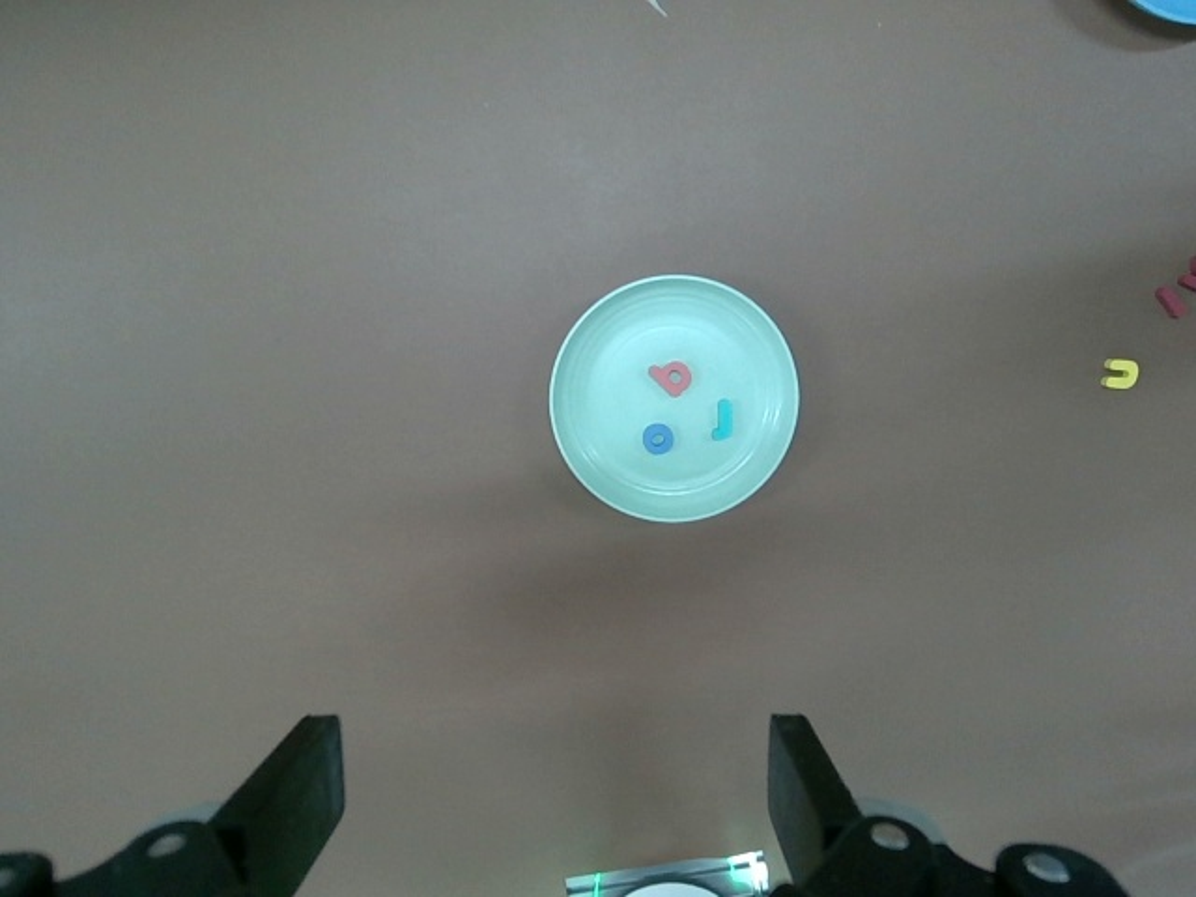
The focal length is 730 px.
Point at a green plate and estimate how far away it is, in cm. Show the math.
Pixel: (675, 397)
Edges: (550, 398), (798, 398)
Apparent size = 798 - 550 = 248 px
Physical size ≈ 19.7 cm
Distance = focal length * physical size / apparent size = 730 * 19.7 / 248 = 58.0 cm
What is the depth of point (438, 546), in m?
0.628
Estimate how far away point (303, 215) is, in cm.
57.1
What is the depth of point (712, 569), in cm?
63.0
